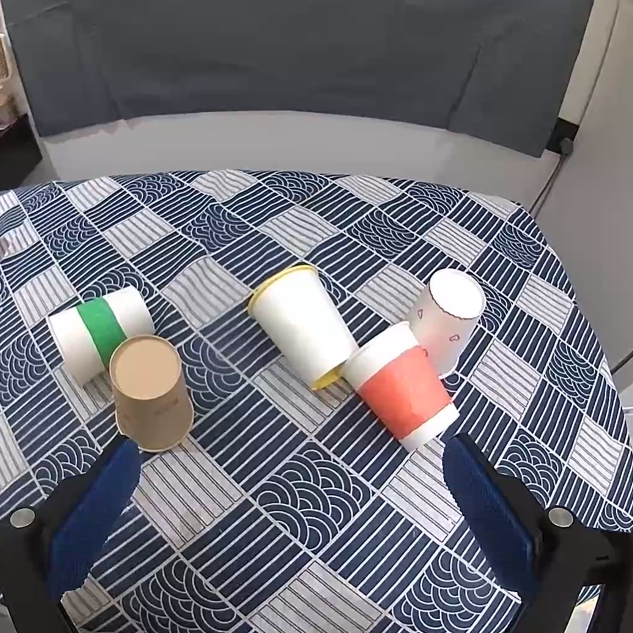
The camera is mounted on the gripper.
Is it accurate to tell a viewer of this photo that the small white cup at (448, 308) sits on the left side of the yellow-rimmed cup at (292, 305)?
No
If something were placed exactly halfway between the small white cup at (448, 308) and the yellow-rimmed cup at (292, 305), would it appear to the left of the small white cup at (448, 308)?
Yes
